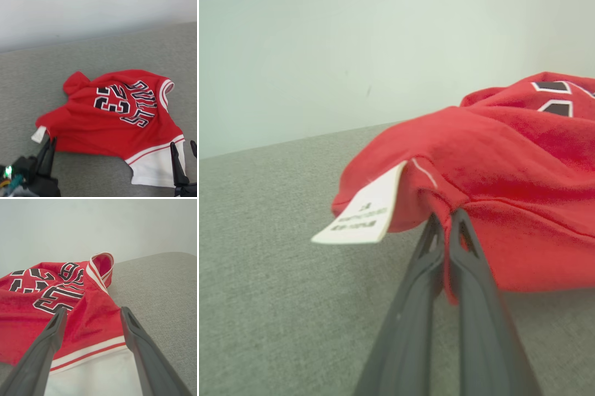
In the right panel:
Need depth of the point at <454, 366> from the camera. Tell me briefly.
Answer:
The point at <454, 366> is at a depth of 12.1 cm.
How much distance lies between the point at <307, 369> and the point at <297, 180>, point to point? Tell me briefly.
Answer:
The point at <297, 180> lies at a distance from the point at <307, 369> of about 16.0 cm.
Please compute the straight-line distance between the point at <582, 59> and the point at <200, 42>. Tell me briefly.
Answer:
From the point at <582, 59> to the point at <200, 42> it is 79.5 cm.
Quick one: depth of the point at <297, 180>? Tell me briefly.
Answer:
The camera sees the point at <297, 180> at a depth of 24.9 cm.
What distance is the point at <307, 369> from the camera at? Tell me briefly.
Answer:
Relative to the camera, the point at <307, 369> sits at a depth of 12.7 cm.
Where along the depth axis is the point at <582, 59>, counting from the camera? Tell me briefly.
Answer:
The point at <582, 59> lies at roughly 62.7 cm from the camera.
How far away from the viewer does the point at <505, 81> sit? Tell me briefly.
Answer:
Along the camera's viewing axis, the point at <505, 81> is 58.7 cm out.
